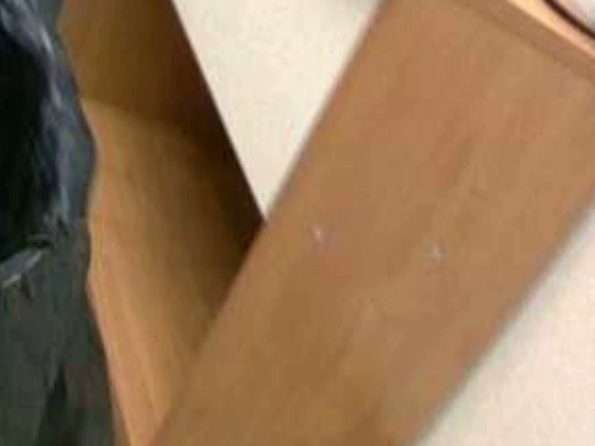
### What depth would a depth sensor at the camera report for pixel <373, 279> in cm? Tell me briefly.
Looks like 49.2 cm.

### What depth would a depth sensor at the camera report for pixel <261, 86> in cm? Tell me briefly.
Looks like 43.6 cm.

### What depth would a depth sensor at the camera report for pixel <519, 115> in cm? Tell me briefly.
Looks like 45.2 cm.

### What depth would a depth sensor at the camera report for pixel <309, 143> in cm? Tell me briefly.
Looks like 40.2 cm.

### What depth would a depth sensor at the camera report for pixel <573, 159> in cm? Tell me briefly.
Looks like 51.0 cm.

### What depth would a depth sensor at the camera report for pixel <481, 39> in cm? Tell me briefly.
Looks like 39.8 cm.

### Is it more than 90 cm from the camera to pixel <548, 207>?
No.

